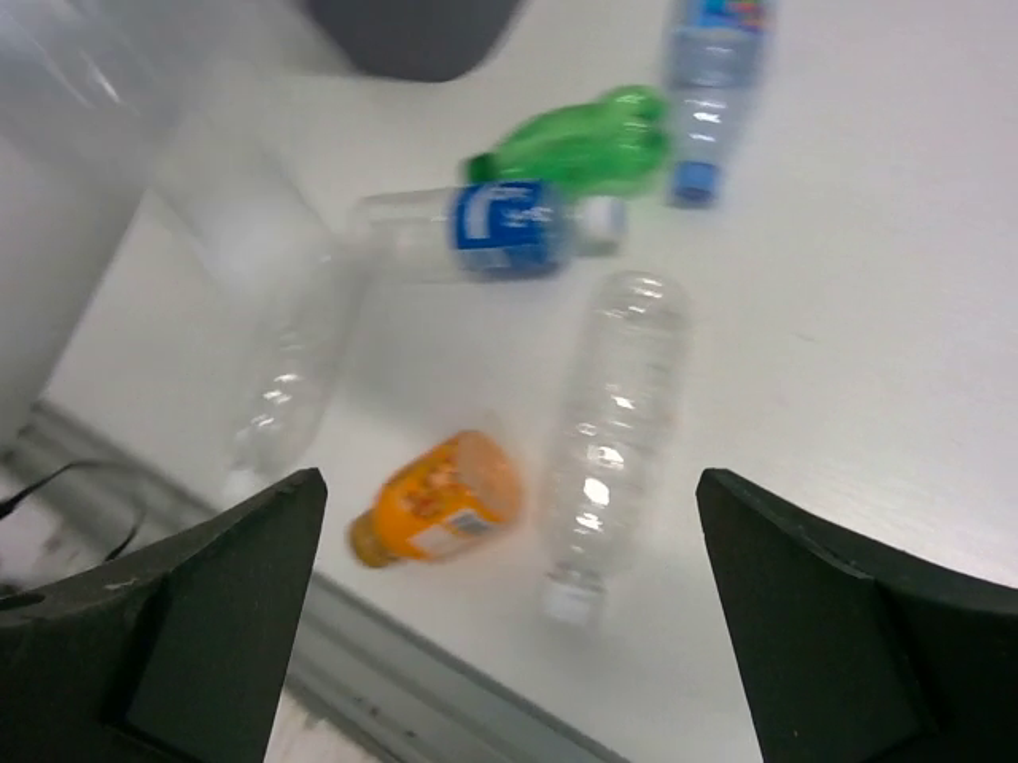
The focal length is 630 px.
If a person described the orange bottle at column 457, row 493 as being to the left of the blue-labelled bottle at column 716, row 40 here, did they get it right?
yes

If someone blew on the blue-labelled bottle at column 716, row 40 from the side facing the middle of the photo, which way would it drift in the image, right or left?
right

